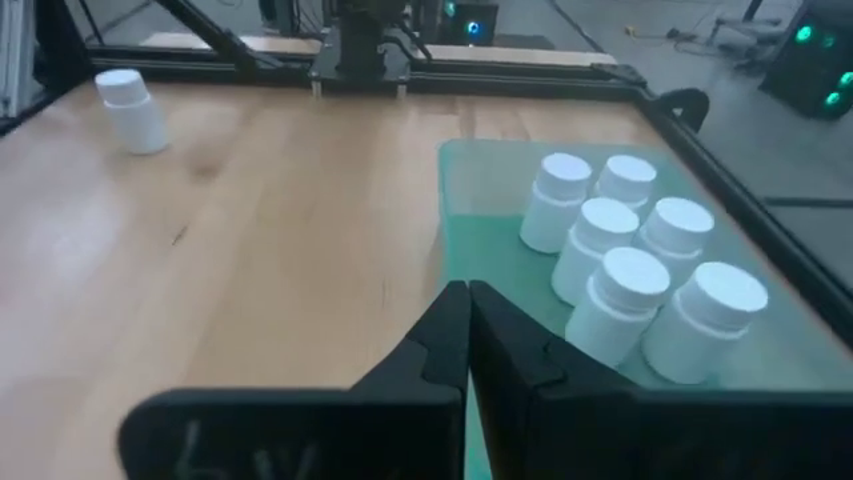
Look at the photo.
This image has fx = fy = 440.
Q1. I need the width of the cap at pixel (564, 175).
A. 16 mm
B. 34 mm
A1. B.

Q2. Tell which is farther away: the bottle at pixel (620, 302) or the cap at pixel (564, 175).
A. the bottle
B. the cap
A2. B.

